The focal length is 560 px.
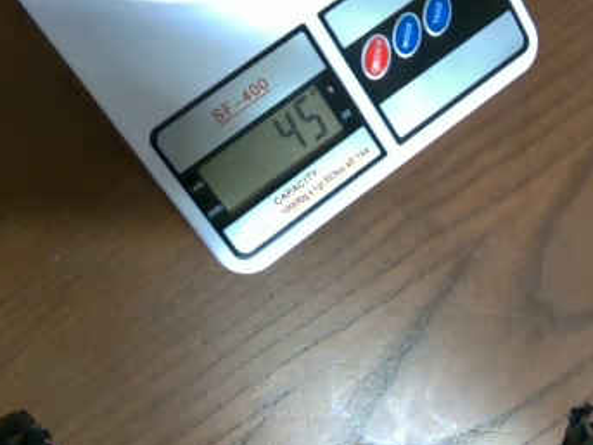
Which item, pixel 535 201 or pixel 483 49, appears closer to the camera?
pixel 483 49

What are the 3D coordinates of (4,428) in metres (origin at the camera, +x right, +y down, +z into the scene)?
(-0.046, 0.032, 0.087)

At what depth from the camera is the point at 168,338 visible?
0.703 feet

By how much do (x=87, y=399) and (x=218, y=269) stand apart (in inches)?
2.73

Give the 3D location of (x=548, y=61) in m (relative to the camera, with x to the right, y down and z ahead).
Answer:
(0.107, -0.068, 0.239)

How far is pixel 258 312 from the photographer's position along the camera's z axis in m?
0.22

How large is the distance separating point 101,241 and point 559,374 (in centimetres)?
19.9

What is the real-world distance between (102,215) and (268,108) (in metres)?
0.07

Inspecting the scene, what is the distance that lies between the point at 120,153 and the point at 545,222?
0.18 meters

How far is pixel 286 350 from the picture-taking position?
0.724 feet

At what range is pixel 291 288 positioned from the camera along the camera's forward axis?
0.22 m

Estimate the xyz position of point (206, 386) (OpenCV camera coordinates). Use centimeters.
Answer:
(-3.5, 6.4, 21.6)

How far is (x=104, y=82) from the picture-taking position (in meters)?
0.19

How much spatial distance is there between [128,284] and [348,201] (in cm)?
8.8

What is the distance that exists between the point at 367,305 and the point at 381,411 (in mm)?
44

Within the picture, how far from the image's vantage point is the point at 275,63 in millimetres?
199

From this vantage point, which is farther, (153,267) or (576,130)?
(576,130)

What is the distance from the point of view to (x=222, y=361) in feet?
0.71

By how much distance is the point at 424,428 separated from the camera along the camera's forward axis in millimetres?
229

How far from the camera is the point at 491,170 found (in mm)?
235
